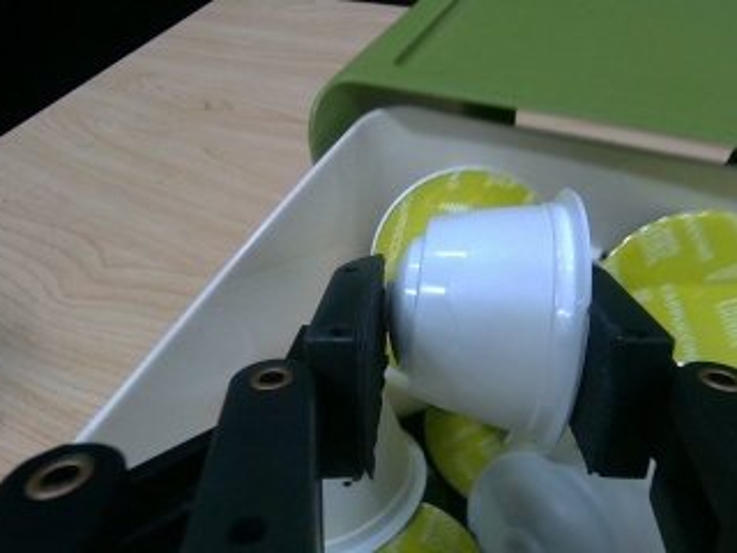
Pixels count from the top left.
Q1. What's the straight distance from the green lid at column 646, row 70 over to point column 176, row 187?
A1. approx. 292 mm

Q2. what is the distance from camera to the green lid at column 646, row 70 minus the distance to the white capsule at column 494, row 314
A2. approx. 49 mm

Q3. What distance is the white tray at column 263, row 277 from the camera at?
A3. approx. 132 mm

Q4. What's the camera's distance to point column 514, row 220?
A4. approx. 88 mm

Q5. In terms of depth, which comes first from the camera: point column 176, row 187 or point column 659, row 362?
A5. point column 659, row 362

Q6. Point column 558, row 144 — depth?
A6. approx. 130 mm

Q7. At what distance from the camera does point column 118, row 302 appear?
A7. approx. 282 mm

